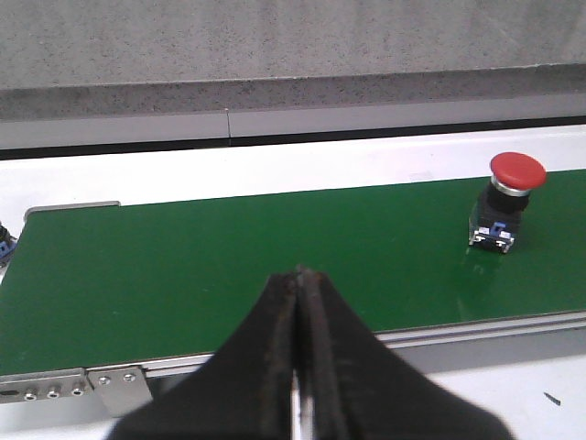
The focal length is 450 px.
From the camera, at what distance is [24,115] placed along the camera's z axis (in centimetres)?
51.8

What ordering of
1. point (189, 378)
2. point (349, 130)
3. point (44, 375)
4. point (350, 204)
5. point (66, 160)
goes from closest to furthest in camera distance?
point (189, 378), point (44, 375), point (350, 204), point (66, 160), point (349, 130)

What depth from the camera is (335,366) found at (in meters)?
0.074

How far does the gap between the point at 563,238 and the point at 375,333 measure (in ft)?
0.655

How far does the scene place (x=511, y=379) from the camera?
0.361 metres

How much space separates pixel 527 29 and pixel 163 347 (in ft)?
1.817

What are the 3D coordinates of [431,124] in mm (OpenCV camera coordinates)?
(189, -102, 615)

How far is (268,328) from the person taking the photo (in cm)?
8.8

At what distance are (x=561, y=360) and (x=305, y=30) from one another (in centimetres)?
41.8

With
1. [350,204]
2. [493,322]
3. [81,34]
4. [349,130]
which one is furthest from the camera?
[349,130]

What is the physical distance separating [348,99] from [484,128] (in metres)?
0.207

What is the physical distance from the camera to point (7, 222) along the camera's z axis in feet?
1.517

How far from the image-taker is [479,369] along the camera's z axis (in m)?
0.366

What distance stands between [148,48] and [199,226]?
24.4 centimetres

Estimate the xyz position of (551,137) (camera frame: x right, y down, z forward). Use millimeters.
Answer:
(355, -84, 622)

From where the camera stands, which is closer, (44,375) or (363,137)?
(44,375)

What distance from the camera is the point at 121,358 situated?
29.2cm

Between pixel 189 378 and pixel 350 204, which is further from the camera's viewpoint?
pixel 350 204

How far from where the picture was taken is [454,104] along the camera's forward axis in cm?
59.7

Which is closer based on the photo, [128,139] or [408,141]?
[128,139]

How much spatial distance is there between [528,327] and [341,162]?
0.984ft

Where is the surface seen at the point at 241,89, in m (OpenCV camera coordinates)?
(-0.062, -0.131, 0.538)

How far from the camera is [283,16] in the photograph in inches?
20.12
